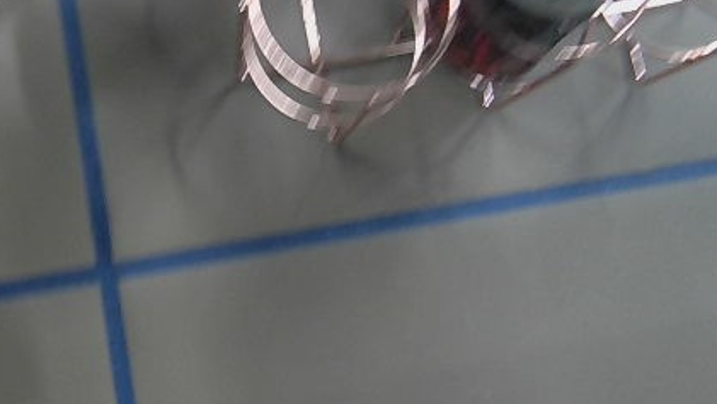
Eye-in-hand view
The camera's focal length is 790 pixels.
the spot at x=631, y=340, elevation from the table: 0.0 centimetres
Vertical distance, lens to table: 40.2 centimetres
